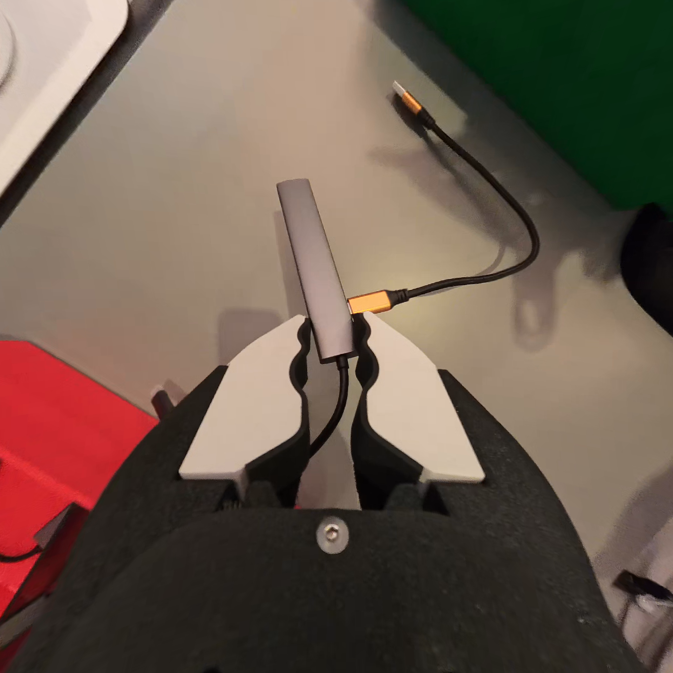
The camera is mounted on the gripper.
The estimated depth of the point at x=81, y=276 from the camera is 22.4 cm.
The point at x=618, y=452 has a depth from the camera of 23.9 cm.
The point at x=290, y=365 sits 9.4 cm from the camera.
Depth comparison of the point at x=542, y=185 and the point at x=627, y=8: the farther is the point at x=542, y=185.
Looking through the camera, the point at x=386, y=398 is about 8.2 cm away.
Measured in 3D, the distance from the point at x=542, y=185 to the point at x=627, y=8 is 10.1 cm.
